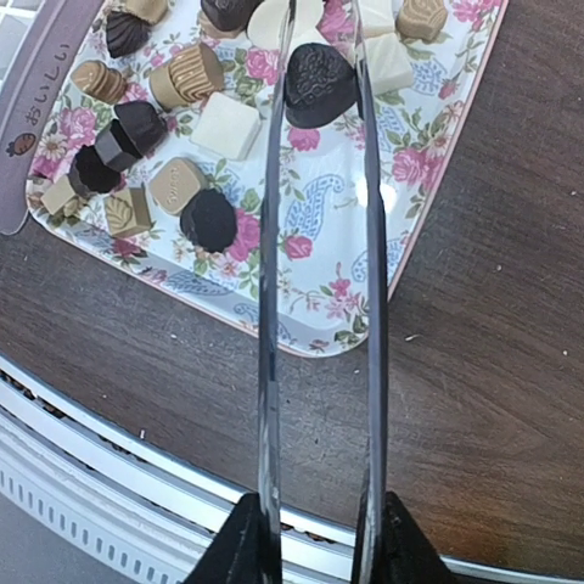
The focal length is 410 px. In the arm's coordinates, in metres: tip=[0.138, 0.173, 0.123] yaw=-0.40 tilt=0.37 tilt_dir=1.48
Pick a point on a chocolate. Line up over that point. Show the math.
Chocolate: pixel (321, 91)
Going straight down, the gripper lands at: (345, 381)
Offset right in the image ≈ -0.003 m
Offset up in the image ≈ 0.125 m
Image right, in the arm's axes = (cos(yaw), sin(yaw)) = (cos(-0.40), sin(-0.40)) = (0.921, -0.389)
Image up, in the arm's axes = (-sin(yaw), cos(yaw)) = (0.389, 0.921)
Move = offset right × image right + offset up × image up = -0.003 × (0.921, -0.389) + 0.125 × (0.389, 0.921) = (0.046, 0.116) m
New position = tip + move = (0.138, 0.173) + (0.046, 0.116) = (0.184, 0.289) m
Length of the move = √(0.046² + 0.116²) = 0.125 m
Lined up already (within 0.02 m)? 0.125 ≥ 0.02, so no
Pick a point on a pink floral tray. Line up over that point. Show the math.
Pink floral tray: pixel (421, 118)
Going straight down, the gripper lands at: (345, 381)
Offset right in the image ≈ 0.041 m
Offset up in the image ≈ 0.131 m
Image right, in the arm's axes = (cos(yaw), sin(yaw)) = (cos(-0.40), sin(-0.40)) = (0.921, -0.389)
Image up, in the arm's axes = (-sin(yaw), cos(yaw)) = (0.389, 0.921)
Move = offset right × image right + offset up × image up = 0.041 × (0.921, -0.389) + 0.131 × (0.389, 0.921) = (0.089, 0.105) m
New position = tip + move = (0.138, 0.173) + (0.089, 0.105) = (0.227, 0.278) m
Length of the move = √(0.089² + 0.105²) = 0.138 m
Lined up already (within 0.02 m)? 0.138 ≥ 0.02, so no
